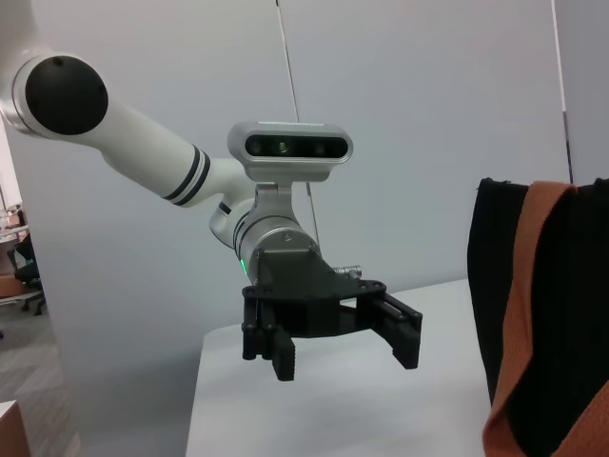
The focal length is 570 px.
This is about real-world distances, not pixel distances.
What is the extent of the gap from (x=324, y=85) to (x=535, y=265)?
22.37 inches

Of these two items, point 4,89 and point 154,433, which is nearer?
point 4,89

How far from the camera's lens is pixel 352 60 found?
82.3cm

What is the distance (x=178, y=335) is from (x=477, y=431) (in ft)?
1.645

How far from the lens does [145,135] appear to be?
20.06 inches

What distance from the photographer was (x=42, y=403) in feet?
7.287

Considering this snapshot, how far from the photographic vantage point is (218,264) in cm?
83.7

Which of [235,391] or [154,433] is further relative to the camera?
[154,433]

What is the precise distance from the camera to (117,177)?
799 millimetres

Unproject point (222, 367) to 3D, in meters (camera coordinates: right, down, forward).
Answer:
(-0.106, 0.164, 0.690)

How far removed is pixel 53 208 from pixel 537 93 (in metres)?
0.714

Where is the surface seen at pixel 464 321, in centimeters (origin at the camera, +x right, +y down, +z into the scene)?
(19.1, 11.3, 71.7)

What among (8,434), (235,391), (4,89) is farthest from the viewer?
(8,434)

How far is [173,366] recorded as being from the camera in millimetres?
847

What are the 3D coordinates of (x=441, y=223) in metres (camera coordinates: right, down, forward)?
(0.199, -0.010, 0.883)

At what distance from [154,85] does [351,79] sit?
0.274m

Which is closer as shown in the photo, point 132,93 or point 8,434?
point 132,93

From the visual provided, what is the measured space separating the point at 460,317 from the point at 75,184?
1.780 feet

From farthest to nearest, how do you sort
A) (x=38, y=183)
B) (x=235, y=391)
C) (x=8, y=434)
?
(x=8, y=434), (x=38, y=183), (x=235, y=391)

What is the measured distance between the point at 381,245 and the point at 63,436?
60.65 inches

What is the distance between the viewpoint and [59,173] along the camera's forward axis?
788 millimetres

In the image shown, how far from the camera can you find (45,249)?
2.626 feet

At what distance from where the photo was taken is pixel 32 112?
1.427 ft
